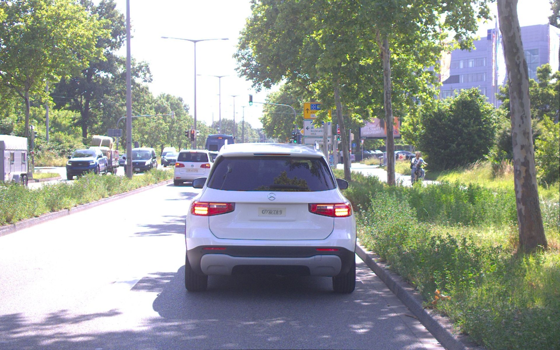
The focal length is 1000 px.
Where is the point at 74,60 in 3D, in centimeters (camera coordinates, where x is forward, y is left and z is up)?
(5738, 1169, 635)

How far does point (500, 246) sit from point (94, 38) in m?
48.4

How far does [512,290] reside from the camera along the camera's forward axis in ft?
31.6

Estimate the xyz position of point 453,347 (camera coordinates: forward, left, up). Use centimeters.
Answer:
(766, -134, -134)

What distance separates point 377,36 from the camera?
2818 cm

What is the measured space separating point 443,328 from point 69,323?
10.6 ft

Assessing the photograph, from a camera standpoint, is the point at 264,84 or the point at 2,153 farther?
the point at 264,84

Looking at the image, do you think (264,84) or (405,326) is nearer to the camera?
(405,326)

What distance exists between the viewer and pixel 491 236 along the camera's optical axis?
15.5m

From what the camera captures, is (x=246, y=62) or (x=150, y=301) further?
(x=246, y=62)

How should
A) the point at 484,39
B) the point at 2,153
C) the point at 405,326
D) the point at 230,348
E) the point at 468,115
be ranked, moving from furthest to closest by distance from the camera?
the point at 468,115, the point at 2,153, the point at 484,39, the point at 405,326, the point at 230,348

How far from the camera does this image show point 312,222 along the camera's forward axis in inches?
395

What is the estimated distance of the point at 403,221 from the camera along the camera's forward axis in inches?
585

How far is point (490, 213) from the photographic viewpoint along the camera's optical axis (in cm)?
1942

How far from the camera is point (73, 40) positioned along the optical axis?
57.4 m

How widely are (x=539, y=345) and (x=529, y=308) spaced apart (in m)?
2.42

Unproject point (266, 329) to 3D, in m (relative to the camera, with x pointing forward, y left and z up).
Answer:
(8.70, 0.10, -1.37)

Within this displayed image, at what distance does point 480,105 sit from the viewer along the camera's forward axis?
58714 millimetres

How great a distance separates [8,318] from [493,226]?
1062cm

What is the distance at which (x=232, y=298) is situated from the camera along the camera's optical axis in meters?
10.4

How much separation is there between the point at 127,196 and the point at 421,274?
847 inches

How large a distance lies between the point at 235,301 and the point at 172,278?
1986 millimetres

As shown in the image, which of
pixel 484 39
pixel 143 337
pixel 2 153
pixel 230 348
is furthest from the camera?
pixel 2 153
